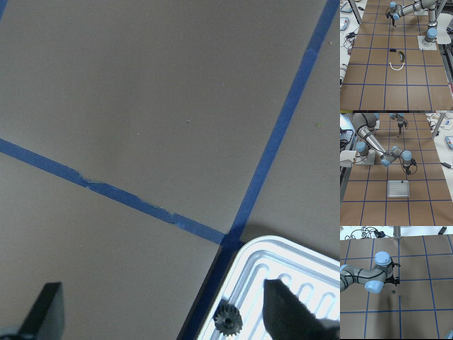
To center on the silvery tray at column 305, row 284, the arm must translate right.
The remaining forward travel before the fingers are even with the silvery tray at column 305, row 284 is 10.2 centimetres.
